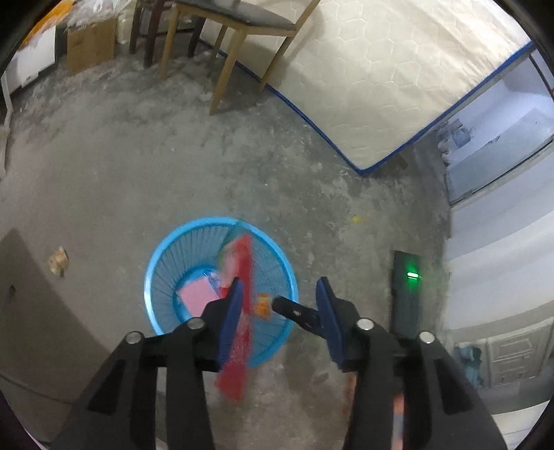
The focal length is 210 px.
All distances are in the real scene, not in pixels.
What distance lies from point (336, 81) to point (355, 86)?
8.6cm

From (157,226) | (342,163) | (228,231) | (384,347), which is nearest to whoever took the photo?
(384,347)

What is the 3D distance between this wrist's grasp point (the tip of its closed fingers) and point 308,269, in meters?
0.53

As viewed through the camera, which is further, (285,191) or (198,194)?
(285,191)

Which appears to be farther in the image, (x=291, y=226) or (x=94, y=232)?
(x=291, y=226)

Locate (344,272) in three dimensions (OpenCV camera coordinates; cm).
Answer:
(23.5, 13.9, 70.9)

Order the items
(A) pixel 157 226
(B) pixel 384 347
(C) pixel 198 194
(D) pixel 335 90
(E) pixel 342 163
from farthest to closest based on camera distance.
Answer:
(E) pixel 342 163 → (D) pixel 335 90 → (C) pixel 198 194 → (A) pixel 157 226 → (B) pixel 384 347

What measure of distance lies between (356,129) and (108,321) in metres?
1.11

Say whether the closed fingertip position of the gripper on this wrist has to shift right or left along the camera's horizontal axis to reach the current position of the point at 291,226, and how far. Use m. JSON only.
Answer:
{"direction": "right", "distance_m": 0.044}

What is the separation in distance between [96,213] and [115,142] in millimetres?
250

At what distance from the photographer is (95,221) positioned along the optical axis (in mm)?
402

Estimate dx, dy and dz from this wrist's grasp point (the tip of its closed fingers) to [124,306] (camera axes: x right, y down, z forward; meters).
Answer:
(-0.355, 0.137, 0.251)

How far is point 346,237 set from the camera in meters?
0.77

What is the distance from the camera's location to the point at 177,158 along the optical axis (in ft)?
1.88

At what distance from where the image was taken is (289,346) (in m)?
0.53

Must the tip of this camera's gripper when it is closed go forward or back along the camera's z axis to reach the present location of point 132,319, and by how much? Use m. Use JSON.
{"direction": "forward", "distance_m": 0.249}

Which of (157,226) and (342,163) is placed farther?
(342,163)

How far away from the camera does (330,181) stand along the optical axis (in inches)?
33.28

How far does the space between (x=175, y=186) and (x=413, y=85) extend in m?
0.93

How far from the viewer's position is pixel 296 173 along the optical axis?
0.77 metres

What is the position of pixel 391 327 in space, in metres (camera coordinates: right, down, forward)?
(0.474, 0.393, 0.731)

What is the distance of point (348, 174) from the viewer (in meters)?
0.92

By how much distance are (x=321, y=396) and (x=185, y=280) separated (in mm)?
530

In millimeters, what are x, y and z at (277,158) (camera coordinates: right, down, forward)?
(3, -273, 755)

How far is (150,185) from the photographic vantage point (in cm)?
50.9

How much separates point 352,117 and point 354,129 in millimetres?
58

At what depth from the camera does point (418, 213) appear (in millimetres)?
1192
